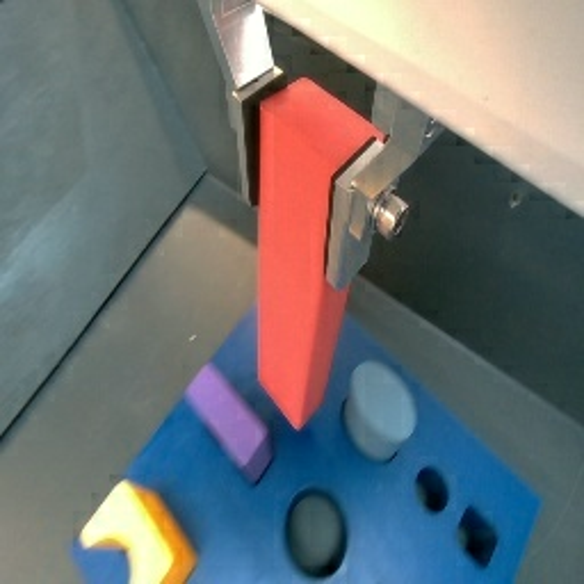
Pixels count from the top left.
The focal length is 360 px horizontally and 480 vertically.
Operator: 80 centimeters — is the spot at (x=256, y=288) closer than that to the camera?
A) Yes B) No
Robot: A)
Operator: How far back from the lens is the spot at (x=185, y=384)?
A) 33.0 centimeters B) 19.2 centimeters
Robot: A)
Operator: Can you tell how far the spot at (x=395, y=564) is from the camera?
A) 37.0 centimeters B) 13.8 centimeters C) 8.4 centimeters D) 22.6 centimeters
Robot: D)
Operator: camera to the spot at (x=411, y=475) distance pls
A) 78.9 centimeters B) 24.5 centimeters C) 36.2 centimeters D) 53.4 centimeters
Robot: B)
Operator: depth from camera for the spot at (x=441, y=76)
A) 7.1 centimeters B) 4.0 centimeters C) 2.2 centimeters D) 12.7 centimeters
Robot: A)
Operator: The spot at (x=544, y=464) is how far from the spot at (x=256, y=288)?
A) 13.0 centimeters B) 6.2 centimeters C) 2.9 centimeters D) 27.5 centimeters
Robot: D)
